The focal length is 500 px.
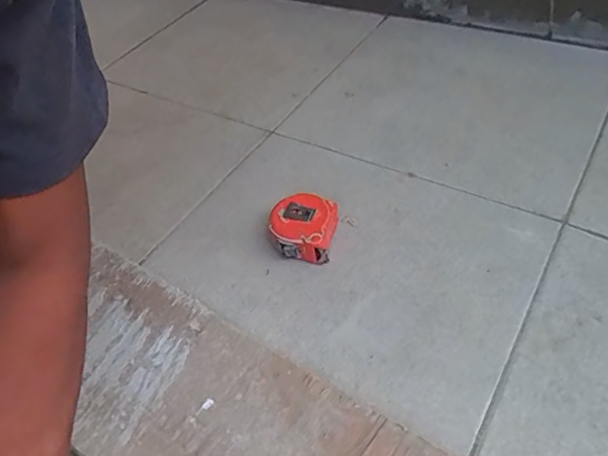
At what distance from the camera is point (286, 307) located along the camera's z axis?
1.710ft

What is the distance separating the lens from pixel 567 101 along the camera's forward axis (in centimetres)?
71.6

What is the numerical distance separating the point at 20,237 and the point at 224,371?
23.6cm

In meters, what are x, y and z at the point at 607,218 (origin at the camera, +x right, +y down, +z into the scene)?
(0.337, -0.010, 0.554)

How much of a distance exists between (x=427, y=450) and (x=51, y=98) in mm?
366

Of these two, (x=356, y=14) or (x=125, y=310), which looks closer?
(x=125, y=310)

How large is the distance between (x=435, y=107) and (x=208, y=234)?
37.8cm

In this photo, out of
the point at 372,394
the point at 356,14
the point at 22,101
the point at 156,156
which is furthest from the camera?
the point at 356,14

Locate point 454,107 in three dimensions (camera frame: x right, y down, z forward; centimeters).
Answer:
(21.9, -17.6, 72.8)

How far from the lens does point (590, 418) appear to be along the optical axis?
0.421m

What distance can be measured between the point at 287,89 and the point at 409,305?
0.453m

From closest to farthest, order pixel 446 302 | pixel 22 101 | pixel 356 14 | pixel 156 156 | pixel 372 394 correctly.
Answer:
1. pixel 22 101
2. pixel 372 394
3. pixel 446 302
4. pixel 156 156
5. pixel 356 14

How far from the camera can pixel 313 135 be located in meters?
0.710

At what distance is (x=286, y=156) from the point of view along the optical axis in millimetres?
689

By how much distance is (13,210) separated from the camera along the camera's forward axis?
28.4 centimetres

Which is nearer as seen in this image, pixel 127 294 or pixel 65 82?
pixel 65 82

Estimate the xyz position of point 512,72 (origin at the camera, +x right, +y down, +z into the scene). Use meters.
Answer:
(0.322, -0.239, 0.768)

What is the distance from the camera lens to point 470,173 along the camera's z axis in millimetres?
625

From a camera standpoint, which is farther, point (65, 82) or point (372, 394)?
point (372, 394)

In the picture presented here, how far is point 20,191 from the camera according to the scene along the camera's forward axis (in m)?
0.270

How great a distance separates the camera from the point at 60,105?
0.904ft

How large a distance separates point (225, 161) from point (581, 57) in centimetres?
58.2

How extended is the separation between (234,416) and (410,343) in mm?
175
